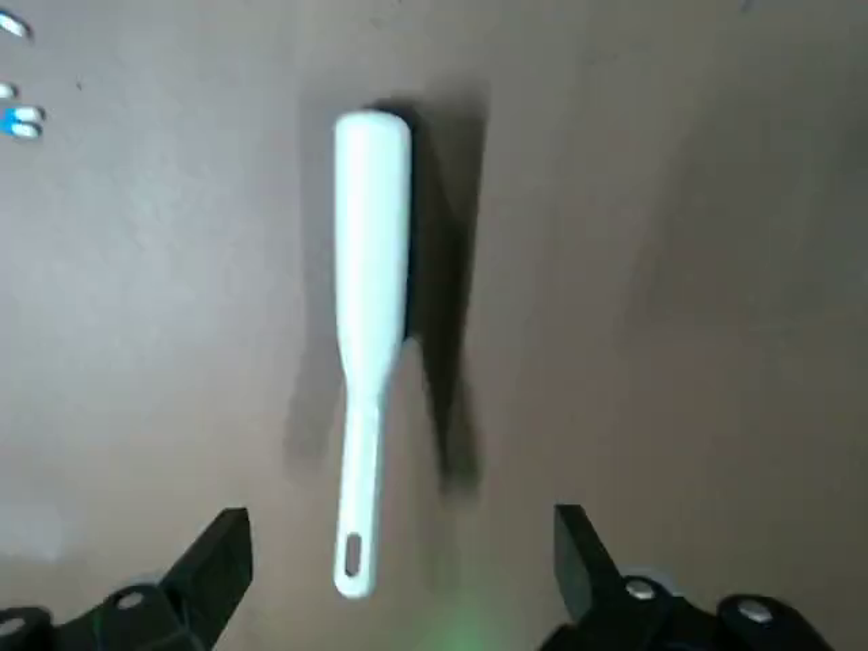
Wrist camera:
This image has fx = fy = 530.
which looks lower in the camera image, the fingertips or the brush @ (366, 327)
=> the fingertips
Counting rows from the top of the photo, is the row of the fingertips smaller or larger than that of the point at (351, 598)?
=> smaller
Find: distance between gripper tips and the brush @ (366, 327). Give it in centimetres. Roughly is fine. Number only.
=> 15
